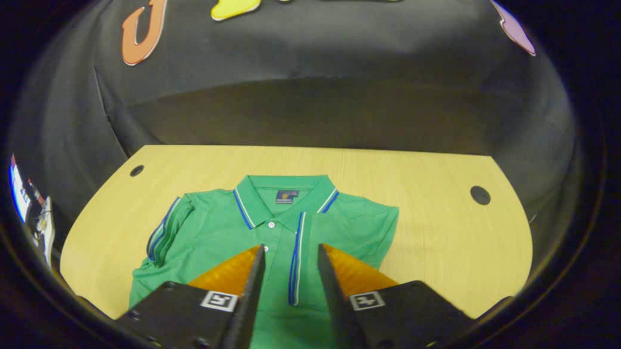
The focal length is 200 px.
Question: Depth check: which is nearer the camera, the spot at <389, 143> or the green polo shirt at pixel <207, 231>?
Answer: Going with the green polo shirt at pixel <207, 231>.

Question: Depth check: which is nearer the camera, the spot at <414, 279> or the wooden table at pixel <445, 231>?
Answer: Going with the spot at <414, 279>.

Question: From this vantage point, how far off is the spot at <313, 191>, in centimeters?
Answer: The camera is 31.4 cm from the spot at <313, 191>.

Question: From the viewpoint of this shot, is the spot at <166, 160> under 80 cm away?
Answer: Yes

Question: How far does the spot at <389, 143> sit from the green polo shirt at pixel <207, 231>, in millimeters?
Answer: Approximately 389 mm.

